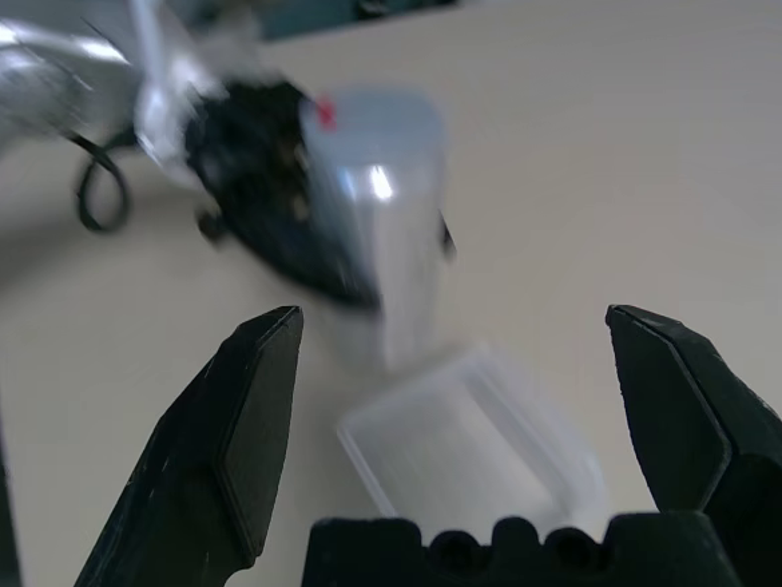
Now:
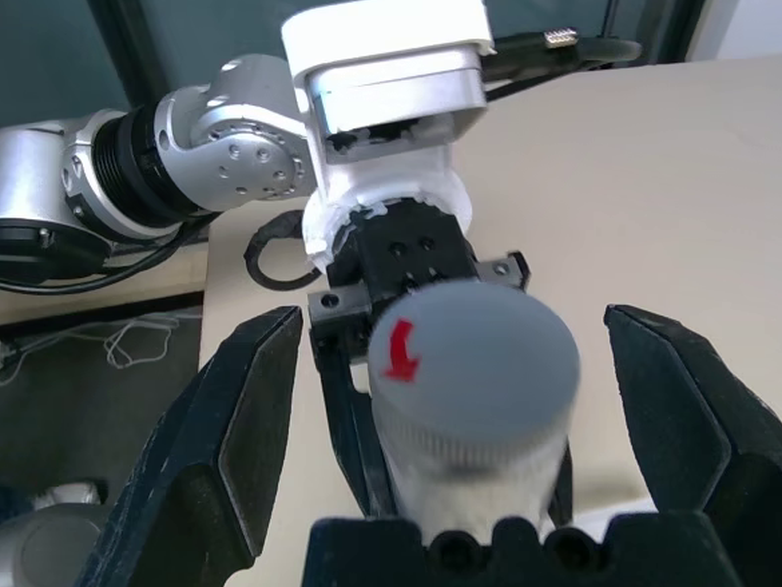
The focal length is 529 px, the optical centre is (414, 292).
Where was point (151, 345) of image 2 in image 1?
out of view
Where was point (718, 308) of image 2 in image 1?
[510, 197]
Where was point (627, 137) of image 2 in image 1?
[408, 75]
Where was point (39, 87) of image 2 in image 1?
out of view
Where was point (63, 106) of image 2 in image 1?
out of view
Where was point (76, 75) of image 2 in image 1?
out of view
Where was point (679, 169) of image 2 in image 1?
[457, 94]
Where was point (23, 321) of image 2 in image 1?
out of view
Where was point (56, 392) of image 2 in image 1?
out of view
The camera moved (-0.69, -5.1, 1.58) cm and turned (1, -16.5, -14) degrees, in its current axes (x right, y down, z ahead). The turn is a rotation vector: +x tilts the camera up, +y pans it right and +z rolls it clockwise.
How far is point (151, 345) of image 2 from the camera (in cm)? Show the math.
Match in image 1: out of view, so can't triangulate
Depth by eye ≈ 124.6 cm
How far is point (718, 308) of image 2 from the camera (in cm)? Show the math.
Match in image 1: (510, 197)
Lens distortion: small
Corrected for the turn = (510, 197) rotated by (-1, 16.5, 14) degrees = (701, 245)
Disparity in y = 245 − 308 = -63 px
Pixels from centre = 245 − 292 = -47 px
Depth = (focal length × move down − pixels from centre × move ahead) ÷ disparity = (529 × (-5.1) − (-47) × 1.58) ÷ (-63) = (-2697.9 − (-74.26)) ÷ (-63) = -2623.64 ÷ (-63) = 41.6 cm
